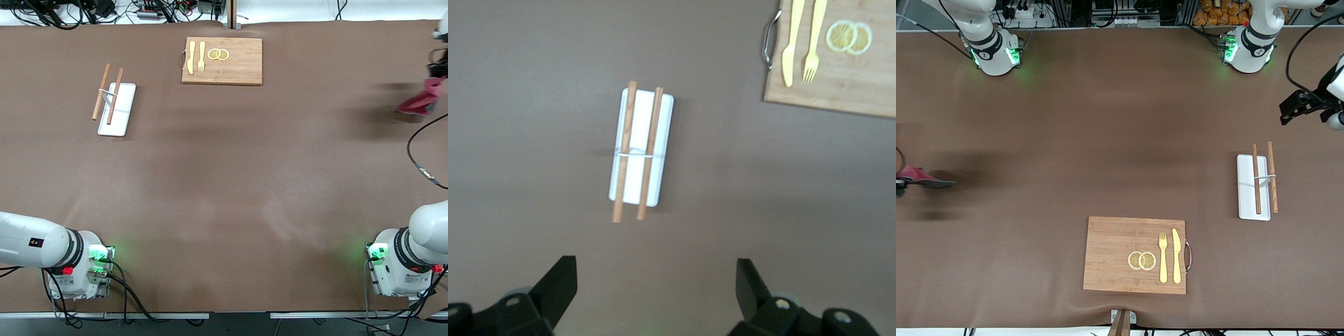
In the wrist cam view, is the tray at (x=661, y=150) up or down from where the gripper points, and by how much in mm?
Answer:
Up 68 mm.
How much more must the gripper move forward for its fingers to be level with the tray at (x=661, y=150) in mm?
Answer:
Approx. 418 mm.
